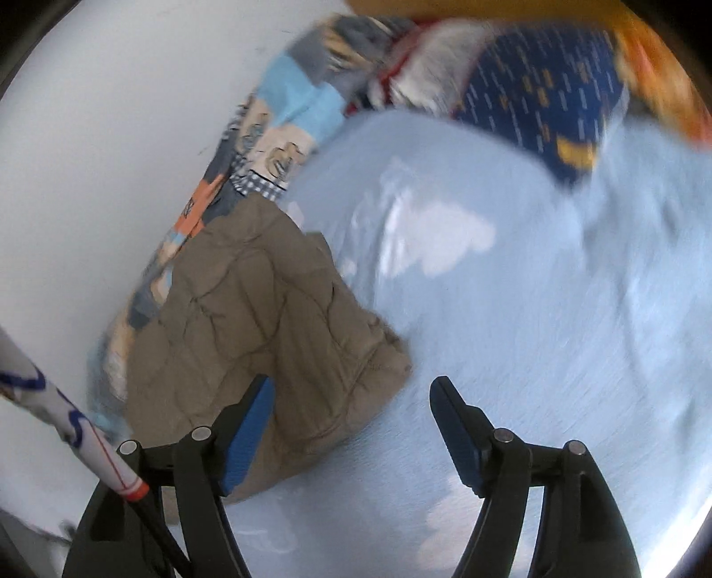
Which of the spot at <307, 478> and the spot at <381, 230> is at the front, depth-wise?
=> the spot at <307, 478>
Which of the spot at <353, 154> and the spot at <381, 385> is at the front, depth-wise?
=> the spot at <381, 385>
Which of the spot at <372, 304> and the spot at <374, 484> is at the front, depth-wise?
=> the spot at <374, 484>
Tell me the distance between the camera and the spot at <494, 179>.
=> about 25.8 cm
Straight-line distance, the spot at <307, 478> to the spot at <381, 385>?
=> about 13.2 cm
